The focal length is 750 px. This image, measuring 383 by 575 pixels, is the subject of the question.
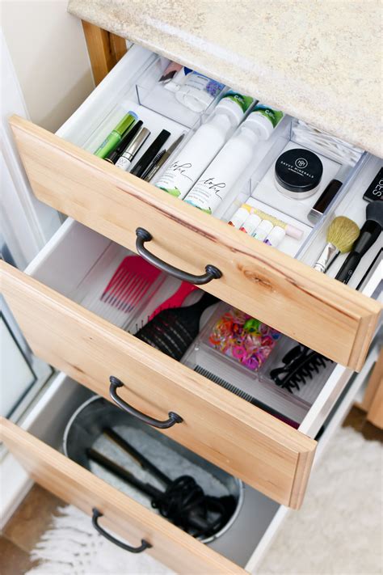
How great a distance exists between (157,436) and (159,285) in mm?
314

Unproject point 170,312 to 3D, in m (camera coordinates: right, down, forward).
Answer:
(-0.03, 0.04, 1.14)

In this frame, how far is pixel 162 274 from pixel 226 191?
339mm

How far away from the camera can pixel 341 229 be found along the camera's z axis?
87 centimetres

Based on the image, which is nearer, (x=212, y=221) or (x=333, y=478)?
(x=212, y=221)

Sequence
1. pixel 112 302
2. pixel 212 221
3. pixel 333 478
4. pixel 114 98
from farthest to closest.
pixel 333 478, pixel 112 302, pixel 114 98, pixel 212 221

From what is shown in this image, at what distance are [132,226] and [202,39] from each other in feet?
0.75

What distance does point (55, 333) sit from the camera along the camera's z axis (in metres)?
0.99

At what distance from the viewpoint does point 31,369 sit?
4.49 ft

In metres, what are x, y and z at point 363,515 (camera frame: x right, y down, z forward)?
(0.32, 0.42, 1.40)

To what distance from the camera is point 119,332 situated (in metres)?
0.86

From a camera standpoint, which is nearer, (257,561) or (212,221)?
(212,221)

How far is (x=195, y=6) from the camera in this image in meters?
0.87

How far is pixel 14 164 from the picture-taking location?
0.94m

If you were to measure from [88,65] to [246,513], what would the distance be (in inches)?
30.3

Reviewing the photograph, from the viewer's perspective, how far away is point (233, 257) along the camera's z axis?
0.78 m

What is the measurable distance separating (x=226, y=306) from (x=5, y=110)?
1.49 ft

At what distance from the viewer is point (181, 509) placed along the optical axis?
1.29 metres

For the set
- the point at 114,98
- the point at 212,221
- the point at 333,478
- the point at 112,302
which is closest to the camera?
the point at 212,221

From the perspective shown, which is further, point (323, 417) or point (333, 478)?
point (333, 478)

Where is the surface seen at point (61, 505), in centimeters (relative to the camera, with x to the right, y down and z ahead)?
(-24, 41, 140)

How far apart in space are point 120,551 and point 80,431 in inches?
9.1

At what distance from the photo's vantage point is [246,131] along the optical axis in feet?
3.06
